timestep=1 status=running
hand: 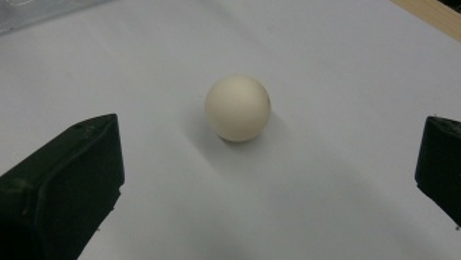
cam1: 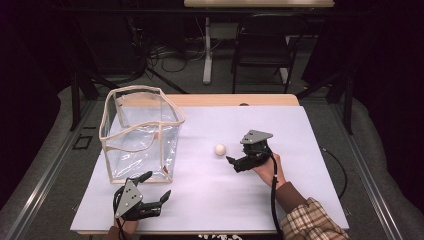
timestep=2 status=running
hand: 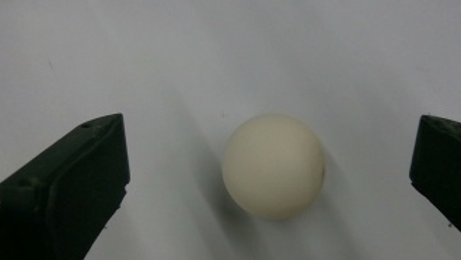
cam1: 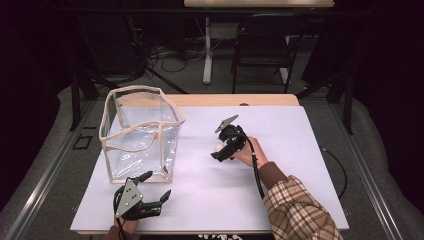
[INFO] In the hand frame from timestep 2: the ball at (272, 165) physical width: 1.5 inches
